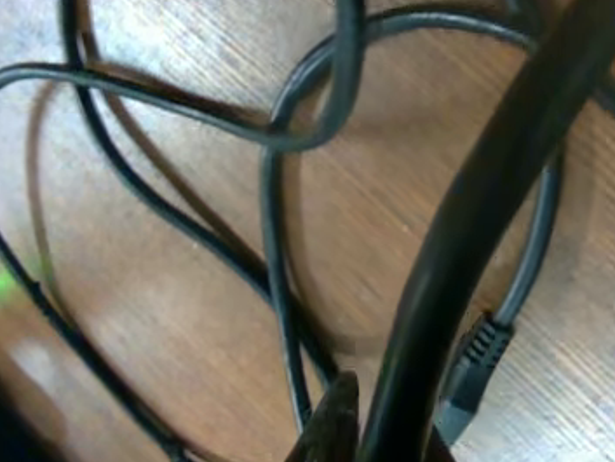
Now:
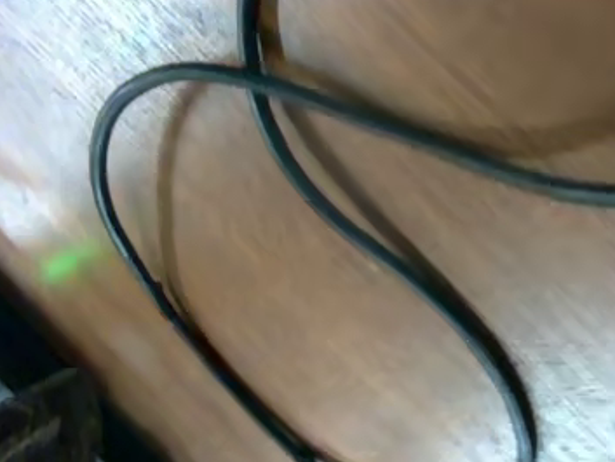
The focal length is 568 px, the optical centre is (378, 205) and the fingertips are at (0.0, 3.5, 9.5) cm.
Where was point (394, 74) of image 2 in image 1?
[185, 65]
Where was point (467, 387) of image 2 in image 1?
[279, 353]
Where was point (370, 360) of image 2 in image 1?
[207, 338]
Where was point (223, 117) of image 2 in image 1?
[68, 120]
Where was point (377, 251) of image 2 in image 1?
[192, 228]
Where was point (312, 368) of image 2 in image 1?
[167, 355]
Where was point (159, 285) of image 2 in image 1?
[38, 285]
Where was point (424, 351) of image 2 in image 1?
[244, 322]
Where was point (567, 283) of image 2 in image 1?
[338, 239]
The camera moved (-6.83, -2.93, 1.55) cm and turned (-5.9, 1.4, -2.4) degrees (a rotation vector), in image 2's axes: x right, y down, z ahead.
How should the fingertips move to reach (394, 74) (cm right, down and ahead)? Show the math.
Match in image 1: (185, 65)
Lens distortion: small
Corrected for the turn = (185, 65) rotated by (5.9, -1.4, 2.4) degrees = (170, -9)
Shift in x = 170 - 394 = -224 px
Pixels from centre = 170 - 378 = -208 px
Depth = (focal length × move right - pixels from centre × move ahead) / shift = (568 × (-6.83) - (-208) × 1.55) / (-224) = (-3879.44 - (-322.4)) / (-224) = -3557.04 / (-224) = 15.9 cm
Right of the camera = (x - centre x) × depth / focal length = (394 - 378) × 15.9 / 568 = 0.4 cm
Down from the camera = (y - centre y) × depth / focal length = (74 - 205) × 15.9 / 568 = -3.7 cm
From the fingertips = (right, down, depth) - fingertips = (0.4, -3.7, 15.9) - (0.0, 3.5, 9.5) = (0.4, -7.2, 6.4) cm
Would the fingertips close on that exact spot? no
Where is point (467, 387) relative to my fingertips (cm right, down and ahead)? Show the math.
Match in image 1: (279, 353)
Lens distortion: small
Corrected for the turn = (279, 353) rotated by (5.9, -1.4, 2.4) degrees = (262, 288)
Shift in x = 262 - 467 = -205 px
Pixels from centre = 262 - 378 = -116 px
Depth = (focal length × move right - pixels from centre × move ahead) / shift = (568 × (-6.83) - (-116) × 1.55) / (-205) = (-3879.44 - (-179.8)) / (-205) = -3699.64 / (-205) = 18.0 cm
Right of the camera = (x - centre x) × depth / focal length = (467 - 378) × 18.0 / 568 = 2.8 cm
Down from the camera = (y - centre y) × depth / focal length = (387 - 205) × 18.0 / 568 = 5.8 cm
From the fingertips = (right, down, depth) - fingertips = (2.8, 5.8, 18.0) - (0.0, 3.5, 9.5) = (2.8, 2.3, 8.5) cm
Would the fingertips close on that exact spot? no
